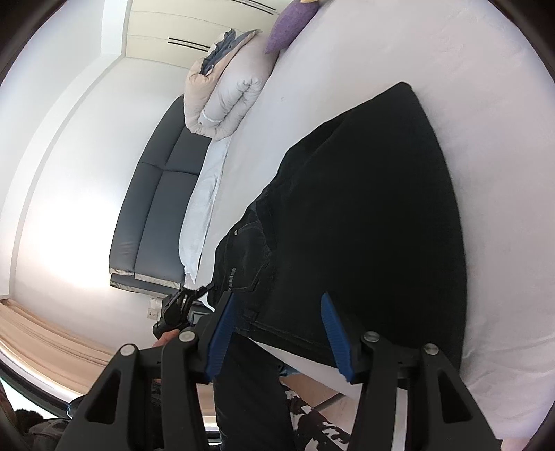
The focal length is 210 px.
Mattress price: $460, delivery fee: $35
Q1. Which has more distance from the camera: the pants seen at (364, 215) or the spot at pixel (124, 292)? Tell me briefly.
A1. Looks like the spot at pixel (124, 292).

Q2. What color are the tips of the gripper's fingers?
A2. Blue

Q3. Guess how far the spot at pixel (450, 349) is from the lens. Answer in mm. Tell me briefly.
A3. Close to 78 mm.

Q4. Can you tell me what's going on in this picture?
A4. A wide-angle view shows a gripper with blue fingertips above a black garment laid out on a bed with pale sheets, with a dark headboard and bedding beyond.

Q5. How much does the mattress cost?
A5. The mattress costs $460.

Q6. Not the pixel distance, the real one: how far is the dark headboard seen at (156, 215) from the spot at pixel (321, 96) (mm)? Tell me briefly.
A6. About 1569 mm.

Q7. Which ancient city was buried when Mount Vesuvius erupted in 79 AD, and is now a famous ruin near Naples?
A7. Pompeii was buried by the eruption of Mount Vesuvius.

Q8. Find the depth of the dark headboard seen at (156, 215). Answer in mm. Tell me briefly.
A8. About 1486 mm.

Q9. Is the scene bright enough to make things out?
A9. Yes, the room is brightly lit and most things are easy to see.

